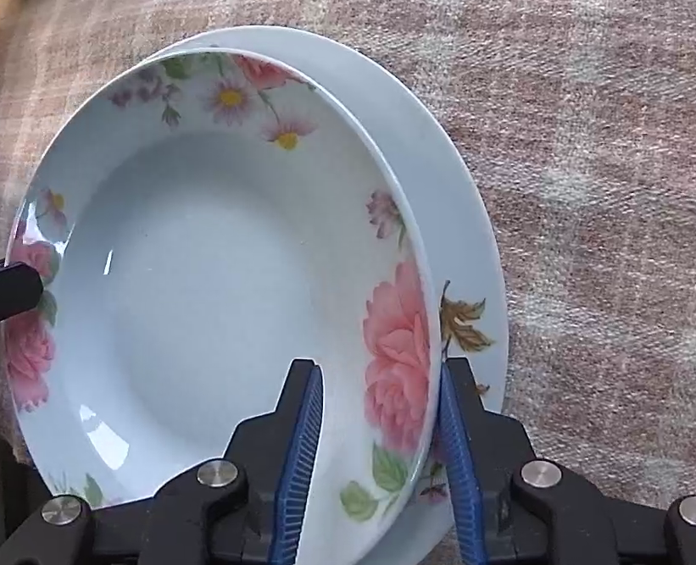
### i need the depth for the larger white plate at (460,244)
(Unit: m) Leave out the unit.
0.124

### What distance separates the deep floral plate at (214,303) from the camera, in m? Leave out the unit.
0.169

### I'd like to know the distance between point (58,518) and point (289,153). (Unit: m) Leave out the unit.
0.111

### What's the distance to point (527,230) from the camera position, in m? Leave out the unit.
0.148

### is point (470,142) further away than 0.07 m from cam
Yes.

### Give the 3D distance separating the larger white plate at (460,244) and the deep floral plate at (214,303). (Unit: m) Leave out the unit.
0.085

